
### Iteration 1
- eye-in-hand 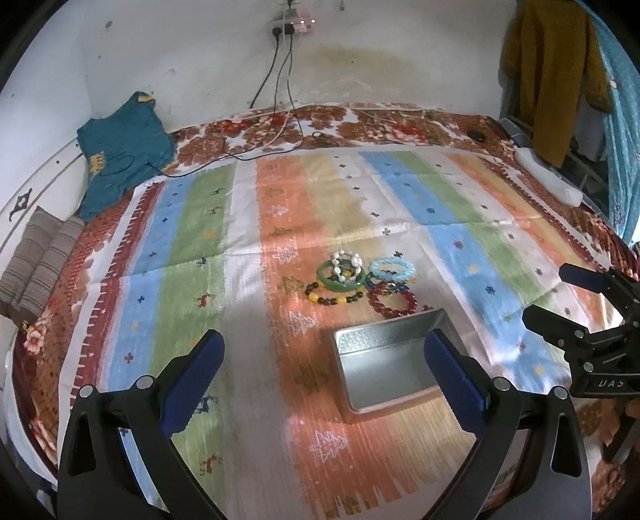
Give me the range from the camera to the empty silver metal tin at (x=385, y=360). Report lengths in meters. 0.288
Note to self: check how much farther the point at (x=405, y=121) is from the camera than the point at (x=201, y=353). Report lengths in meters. 0.786

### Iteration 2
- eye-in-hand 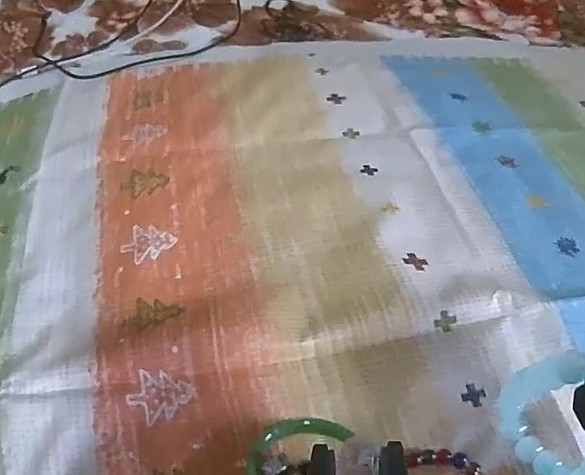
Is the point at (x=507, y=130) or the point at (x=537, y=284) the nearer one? point at (x=537, y=284)

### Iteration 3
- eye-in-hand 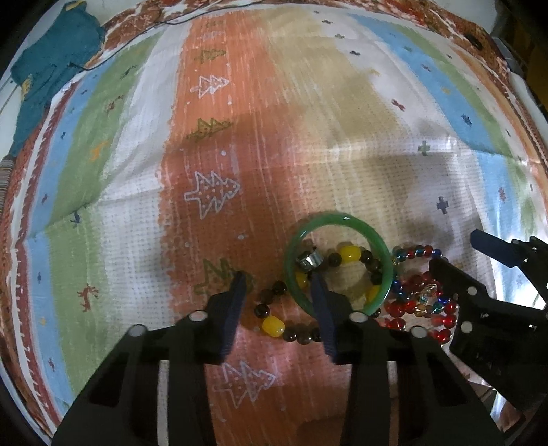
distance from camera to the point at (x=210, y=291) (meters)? 0.129
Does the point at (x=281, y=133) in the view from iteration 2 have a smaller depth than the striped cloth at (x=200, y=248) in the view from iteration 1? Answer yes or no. No
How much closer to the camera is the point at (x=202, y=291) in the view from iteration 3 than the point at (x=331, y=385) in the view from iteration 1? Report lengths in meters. 0.139
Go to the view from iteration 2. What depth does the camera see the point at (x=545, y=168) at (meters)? 0.488
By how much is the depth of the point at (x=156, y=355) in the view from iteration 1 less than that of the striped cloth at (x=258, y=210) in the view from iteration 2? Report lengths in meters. 0.154
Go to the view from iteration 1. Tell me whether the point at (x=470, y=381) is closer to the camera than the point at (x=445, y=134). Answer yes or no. Yes
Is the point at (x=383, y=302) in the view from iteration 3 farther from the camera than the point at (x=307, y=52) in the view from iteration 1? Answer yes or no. No
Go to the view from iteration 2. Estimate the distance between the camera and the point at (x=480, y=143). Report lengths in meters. 0.507
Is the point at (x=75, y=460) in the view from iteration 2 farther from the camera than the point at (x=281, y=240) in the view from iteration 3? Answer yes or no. Yes
